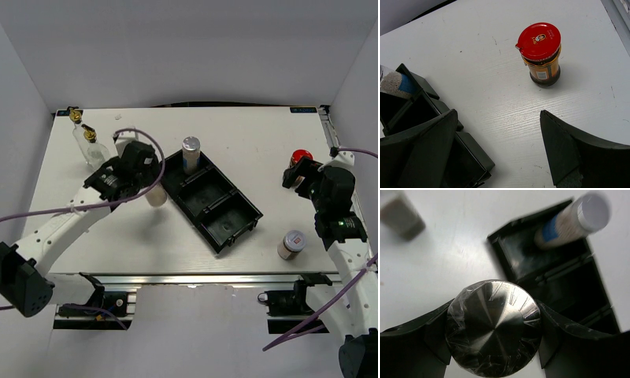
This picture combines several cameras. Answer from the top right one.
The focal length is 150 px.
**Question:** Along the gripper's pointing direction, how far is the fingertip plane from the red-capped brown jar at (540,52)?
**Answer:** About 4.4 in along the axis.

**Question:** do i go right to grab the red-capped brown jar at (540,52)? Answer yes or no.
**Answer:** Yes.

